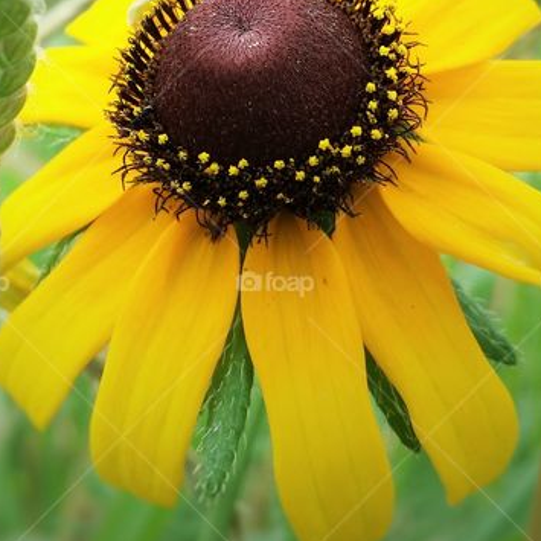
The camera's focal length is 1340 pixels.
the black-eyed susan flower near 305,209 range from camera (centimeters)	8.7
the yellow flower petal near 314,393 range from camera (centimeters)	7.9
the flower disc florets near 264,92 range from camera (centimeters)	8.8
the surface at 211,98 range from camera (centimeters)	8.9
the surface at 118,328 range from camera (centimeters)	8.1
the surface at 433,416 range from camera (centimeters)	7.9
